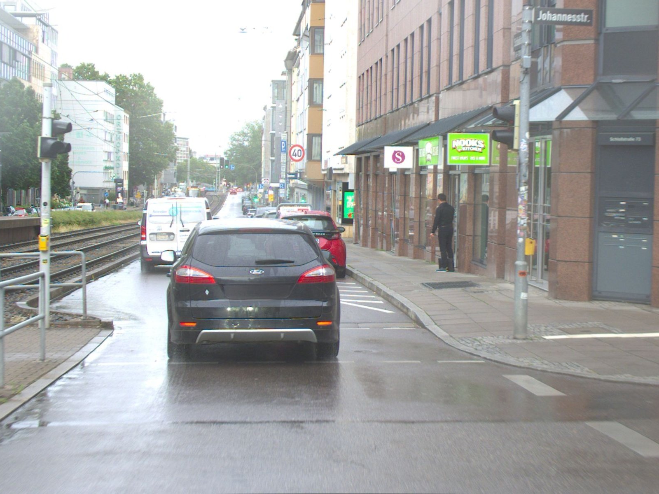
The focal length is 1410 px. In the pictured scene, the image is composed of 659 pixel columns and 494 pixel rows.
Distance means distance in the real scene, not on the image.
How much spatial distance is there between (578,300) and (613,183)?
1800 millimetres

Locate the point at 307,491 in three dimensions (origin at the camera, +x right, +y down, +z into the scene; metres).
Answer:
(-0.12, 1.36, 7.89)

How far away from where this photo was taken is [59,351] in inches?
588

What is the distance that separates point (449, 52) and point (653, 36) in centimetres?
1470

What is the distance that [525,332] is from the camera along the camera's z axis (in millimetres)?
17177

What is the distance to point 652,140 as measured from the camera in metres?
20.3

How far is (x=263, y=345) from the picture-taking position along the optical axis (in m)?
14.5

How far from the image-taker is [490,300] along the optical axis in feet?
69.3

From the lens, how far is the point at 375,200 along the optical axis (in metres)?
54.8

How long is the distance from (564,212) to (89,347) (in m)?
8.85

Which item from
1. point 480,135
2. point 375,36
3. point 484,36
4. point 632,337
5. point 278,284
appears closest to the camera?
point 278,284

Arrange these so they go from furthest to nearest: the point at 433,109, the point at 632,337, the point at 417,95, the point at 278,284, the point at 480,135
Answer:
1. the point at 417,95
2. the point at 433,109
3. the point at 480,135
4. the point at 632,337
5. the point at 278,284

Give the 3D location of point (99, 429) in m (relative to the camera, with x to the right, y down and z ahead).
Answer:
(-1.63, 1.28, 10.00)

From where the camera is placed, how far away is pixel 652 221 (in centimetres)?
2048

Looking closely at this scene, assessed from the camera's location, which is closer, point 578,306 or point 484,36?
point 578,306

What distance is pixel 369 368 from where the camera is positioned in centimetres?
1384

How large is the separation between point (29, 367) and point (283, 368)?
2480 mm

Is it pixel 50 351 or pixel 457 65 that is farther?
pixel 457 65

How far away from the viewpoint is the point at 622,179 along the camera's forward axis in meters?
20.8

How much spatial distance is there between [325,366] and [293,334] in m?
0.49

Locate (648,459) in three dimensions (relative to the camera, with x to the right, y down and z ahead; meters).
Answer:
(1.99, 1.32, 8.83)

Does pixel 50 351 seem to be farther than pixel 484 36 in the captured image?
No

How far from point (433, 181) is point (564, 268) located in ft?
56.3
